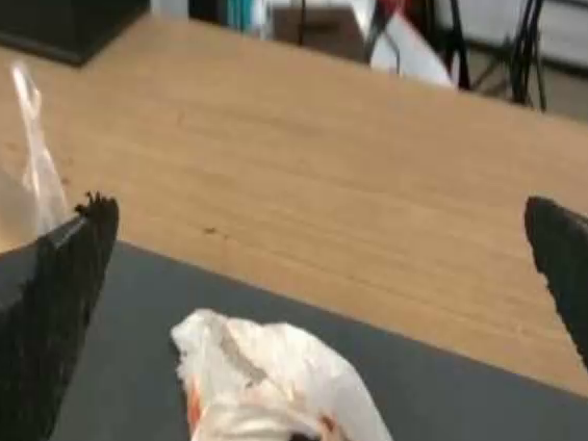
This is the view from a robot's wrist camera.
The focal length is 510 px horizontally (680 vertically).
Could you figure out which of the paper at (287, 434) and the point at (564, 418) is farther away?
point at (564, 418)
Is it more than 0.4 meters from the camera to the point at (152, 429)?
No
